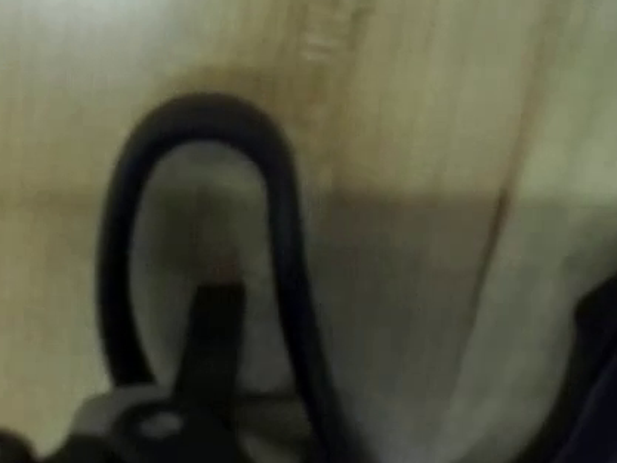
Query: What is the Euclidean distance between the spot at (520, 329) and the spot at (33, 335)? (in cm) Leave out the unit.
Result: 7.3
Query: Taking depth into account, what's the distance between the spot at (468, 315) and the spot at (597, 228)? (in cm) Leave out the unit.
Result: 2.3
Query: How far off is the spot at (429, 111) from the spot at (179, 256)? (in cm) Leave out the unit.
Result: 4.1
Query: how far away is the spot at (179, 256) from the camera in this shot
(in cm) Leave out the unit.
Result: 15.7
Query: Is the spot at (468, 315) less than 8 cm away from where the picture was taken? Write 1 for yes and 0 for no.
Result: 0
